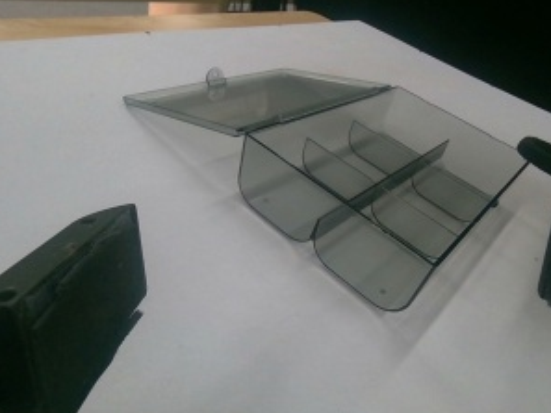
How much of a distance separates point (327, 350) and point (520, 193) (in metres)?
0.259

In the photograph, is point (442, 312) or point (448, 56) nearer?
point (442, 312)

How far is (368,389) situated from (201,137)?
0.667 ft

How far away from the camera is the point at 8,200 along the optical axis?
211mm

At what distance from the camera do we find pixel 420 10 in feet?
2.987

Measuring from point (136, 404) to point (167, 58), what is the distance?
0.328m

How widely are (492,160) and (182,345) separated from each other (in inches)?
10.55

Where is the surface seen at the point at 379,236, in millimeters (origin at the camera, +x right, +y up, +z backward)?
(50, -14, -190)

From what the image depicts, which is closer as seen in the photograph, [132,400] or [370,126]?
[132,400]

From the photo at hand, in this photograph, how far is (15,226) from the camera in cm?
20.0

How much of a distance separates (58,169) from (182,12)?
1.667 meters

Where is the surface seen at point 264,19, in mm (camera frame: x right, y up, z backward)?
(-16, 285, -617)

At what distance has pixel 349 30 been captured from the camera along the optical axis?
0.622 meters

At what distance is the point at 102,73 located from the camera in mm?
339

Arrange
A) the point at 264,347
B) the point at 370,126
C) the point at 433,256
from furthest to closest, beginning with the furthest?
the point at 370,126 > the point at 433,256 > the point at 264,347

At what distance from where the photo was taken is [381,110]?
34.0 cm

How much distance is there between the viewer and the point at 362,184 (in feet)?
0.956

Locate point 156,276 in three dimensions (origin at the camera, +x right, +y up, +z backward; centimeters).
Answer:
(-5.6, -3.4, -19.5)

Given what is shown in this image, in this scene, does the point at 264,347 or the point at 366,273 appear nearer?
the point at 264,347

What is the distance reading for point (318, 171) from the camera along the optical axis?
0.291m

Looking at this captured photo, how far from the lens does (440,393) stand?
17.7 centimetres

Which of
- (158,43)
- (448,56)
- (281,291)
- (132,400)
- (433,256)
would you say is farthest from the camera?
(448,56)

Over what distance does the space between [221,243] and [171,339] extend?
6.3 cm
